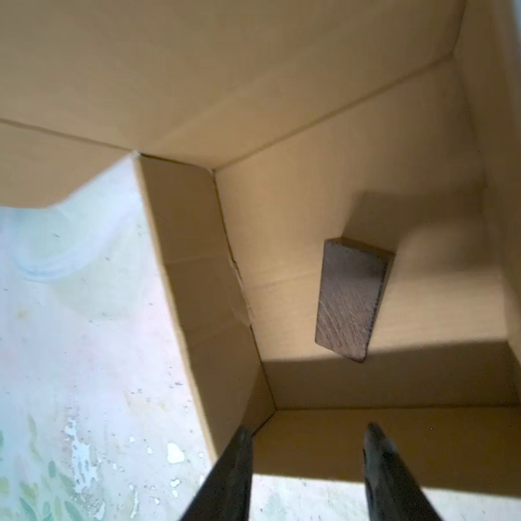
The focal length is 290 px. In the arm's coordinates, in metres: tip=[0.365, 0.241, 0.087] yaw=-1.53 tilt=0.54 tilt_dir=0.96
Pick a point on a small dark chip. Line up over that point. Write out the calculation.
Small dark chip: at (354, 298)
Going straight down, the gripper lands at: (359, 351)
Error right in the image ≈ -0.003 m
Error up in the image ≈ 0.027 m
Image right, in the arm's axes = (cos(yaw), sin(yaw)) = (cos(-1.53), sin(-1.53)) = (0.041, -0.999)
Image up, in the arm's axes = (-sin(yaw), cos(yaw)) = (0.999, 0.041)
Move = error right × image right + error up × image up = -0.003 × (0.041, -0.999) + 0.027 × (0.999, 0.041) = (0.027, 0.004) m
Goal = tip + move = (0.365, 0.241) + (0.027, 0.004) = (0.392, 0.245) m
Distance to move = √(0.027² + 0.004²) = 0.027 m
Already lined up (within 0.02 m)? 0.027 ≥ 0.02, so no
